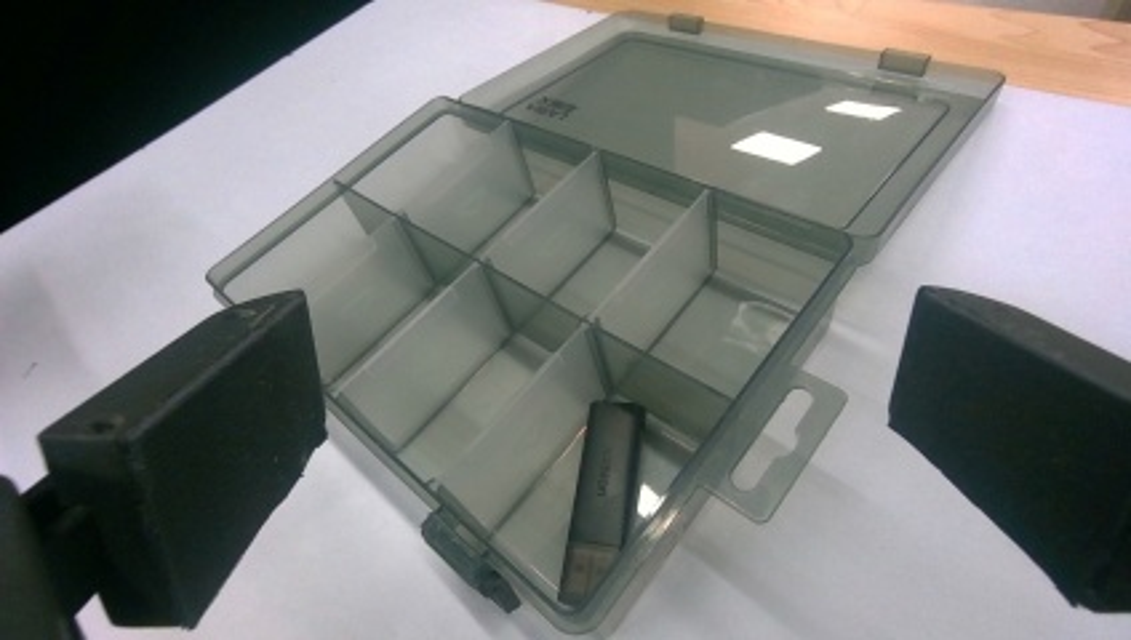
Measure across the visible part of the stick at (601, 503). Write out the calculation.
Actual size ≈ 1.7 cm
Edge pixels: (573, 499), (631, 509)
Size in the image = √((631 − 573)² + (509 − 499)²) = 59 px
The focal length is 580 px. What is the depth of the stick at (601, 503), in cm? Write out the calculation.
Depth = focal length × actual size / size in the image = 580 × 1.7 / 59 = 16.7 cm
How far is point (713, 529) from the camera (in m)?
0.17
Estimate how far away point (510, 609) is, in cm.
15.8
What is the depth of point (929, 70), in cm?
25.3
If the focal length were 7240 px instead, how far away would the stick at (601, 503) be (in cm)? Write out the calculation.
Depth = focal length × actual size / size in the image = 7240 × 1.7 / 59 = 208.6 cm
